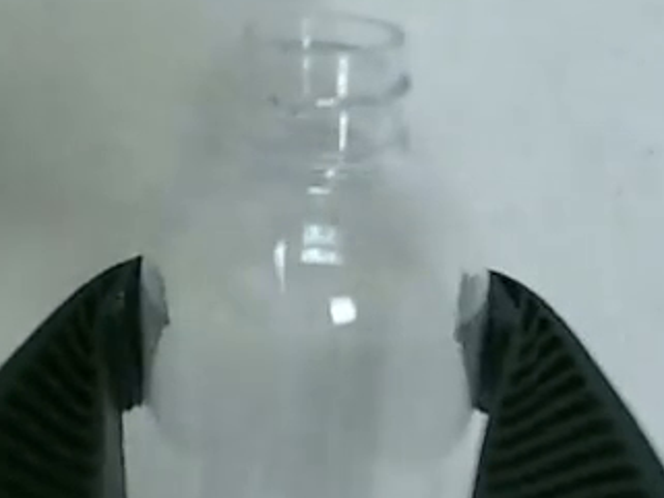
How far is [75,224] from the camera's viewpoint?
0.524ft

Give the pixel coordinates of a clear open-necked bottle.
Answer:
(327, 98)

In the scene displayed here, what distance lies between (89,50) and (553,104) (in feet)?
0.24

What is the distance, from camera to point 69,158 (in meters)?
0.15

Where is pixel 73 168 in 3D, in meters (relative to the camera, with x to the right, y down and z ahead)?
(-0.043, -0.014, 0.155)

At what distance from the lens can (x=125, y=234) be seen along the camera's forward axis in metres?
0.16

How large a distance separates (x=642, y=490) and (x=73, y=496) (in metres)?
0.06

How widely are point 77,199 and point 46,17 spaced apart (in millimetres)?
31

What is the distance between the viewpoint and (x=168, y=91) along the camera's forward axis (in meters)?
0.15

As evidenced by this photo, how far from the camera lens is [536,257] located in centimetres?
16.0

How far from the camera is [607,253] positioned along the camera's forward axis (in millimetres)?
160

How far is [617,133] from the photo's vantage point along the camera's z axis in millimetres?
151

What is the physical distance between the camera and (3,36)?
0.15 metres

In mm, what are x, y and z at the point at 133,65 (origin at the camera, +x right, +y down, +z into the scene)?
(-32, -29, 148)

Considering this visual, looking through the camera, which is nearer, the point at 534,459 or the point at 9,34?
the point at 534,459

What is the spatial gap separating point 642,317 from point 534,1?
0.195 ft
